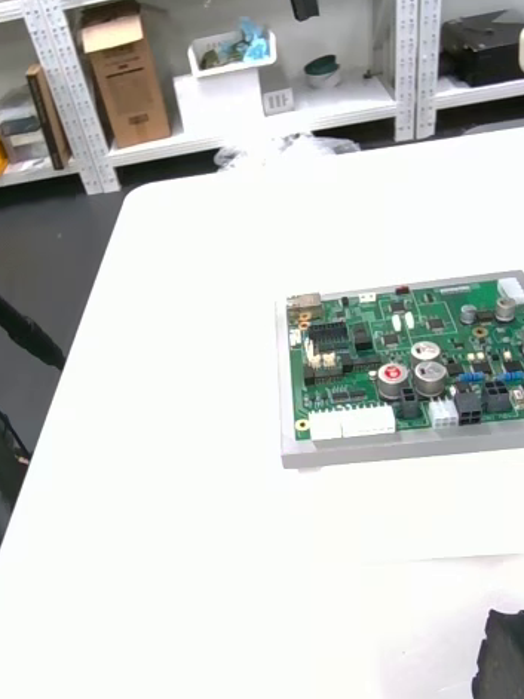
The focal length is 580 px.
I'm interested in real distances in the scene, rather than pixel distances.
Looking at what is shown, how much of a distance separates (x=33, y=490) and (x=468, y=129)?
244.7 cm

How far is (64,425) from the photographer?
0.606 m

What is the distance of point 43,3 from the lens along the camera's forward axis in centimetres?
213.5

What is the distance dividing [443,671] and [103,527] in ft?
0.958

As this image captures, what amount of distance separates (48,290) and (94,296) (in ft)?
4.415

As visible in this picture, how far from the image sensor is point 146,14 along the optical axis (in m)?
2.467

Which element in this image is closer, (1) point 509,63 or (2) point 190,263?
(2) point 190,263

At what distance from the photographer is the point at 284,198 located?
0.931m

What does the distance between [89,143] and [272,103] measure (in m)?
0.802

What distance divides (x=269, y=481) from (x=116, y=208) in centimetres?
215.6

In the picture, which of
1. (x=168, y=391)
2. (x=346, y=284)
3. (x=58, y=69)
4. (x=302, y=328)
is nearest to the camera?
(x=302, y=328)

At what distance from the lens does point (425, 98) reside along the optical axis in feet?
8.045

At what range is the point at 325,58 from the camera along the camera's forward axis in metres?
2.640

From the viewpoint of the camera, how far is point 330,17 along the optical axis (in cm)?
254.2

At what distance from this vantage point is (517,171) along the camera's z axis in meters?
0.884

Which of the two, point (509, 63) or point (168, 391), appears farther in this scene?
point (509, 63)

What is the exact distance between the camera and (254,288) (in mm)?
750

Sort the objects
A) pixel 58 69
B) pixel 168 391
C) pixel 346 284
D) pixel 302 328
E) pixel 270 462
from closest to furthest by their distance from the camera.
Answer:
pixel 302 328 < pixel 270 462 < pixel 168 391 < pixel 346 284 < pixel 58 69

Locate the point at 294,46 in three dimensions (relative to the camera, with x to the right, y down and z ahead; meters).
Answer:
(0.142, -1.336, 2.610)

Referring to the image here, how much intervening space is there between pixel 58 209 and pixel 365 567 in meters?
2.419

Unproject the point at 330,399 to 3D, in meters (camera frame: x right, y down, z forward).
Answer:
(0.044, 0.033, 0.382)

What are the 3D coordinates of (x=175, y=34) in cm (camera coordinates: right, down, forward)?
(-37.2, -135.7, 252.8)

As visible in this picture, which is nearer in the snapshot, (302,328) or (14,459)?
(302,328)
